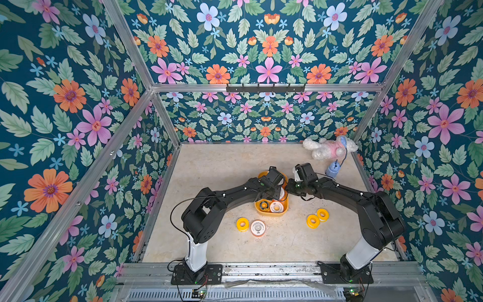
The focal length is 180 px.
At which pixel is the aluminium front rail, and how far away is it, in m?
(229, 269), 0.771 m
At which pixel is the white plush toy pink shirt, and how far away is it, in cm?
(322, 149), 105.5 cm
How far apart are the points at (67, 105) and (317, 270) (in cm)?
105.5
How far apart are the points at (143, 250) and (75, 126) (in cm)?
57.5
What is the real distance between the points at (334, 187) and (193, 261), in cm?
52.3
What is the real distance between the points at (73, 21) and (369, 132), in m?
1.380
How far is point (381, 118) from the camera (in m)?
0.995
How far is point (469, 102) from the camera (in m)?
0.591
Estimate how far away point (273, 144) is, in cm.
123.1
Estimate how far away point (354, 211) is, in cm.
54.1
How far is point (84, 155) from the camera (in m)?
0.612
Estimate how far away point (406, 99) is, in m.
0.836
